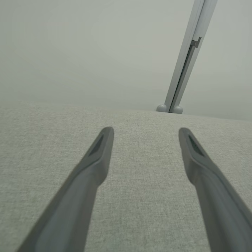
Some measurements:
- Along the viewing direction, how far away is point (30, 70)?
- 58.2 centimeters
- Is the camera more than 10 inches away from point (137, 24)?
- Yes
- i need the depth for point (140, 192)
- 18.7 centimeters
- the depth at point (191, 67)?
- 57.7 centimeters
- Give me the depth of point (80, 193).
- 7.1 centimeters
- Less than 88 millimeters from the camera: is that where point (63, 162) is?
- No
